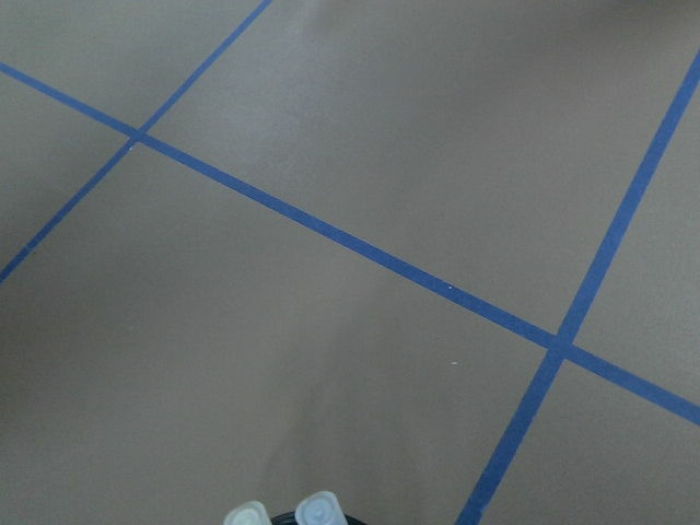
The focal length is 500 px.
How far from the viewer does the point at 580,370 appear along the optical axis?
0.293 meters

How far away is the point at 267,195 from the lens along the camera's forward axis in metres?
0.404

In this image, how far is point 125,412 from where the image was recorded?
339 millimetres

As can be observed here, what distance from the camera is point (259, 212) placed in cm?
39.8

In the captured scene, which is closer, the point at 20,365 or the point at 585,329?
the point at 585,329

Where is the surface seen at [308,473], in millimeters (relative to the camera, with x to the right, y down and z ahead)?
(-24, 125, 297)

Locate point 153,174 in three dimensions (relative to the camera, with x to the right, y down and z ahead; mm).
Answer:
(-172, -76, 442)

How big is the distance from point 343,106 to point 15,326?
31.8 centimetres

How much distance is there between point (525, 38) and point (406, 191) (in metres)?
0.181

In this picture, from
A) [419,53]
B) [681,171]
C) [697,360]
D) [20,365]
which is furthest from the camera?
[419,53]

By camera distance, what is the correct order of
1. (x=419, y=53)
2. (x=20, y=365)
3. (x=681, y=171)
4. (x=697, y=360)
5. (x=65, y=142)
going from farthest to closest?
(x=65, y=142), (x=419, y=53), (x=20, y=365), (x=681, y=171), (x=697, y=360)

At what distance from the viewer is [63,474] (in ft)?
1.074

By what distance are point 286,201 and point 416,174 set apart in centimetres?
10.3

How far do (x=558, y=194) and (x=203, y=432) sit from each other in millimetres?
286

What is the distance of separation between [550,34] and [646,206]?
181 millimetres

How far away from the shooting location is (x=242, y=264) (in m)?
0.378

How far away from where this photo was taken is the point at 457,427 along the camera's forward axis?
292 millimetres

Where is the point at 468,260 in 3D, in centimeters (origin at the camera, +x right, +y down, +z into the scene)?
(8.0, 0.0, 34.0)

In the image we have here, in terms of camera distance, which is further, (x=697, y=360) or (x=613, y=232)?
(x=613, y=232)

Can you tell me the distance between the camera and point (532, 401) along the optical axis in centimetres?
29.0

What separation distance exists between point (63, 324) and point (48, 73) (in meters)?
0.322

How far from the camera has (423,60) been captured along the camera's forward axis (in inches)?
17.33

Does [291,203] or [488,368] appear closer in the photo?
[488,368]
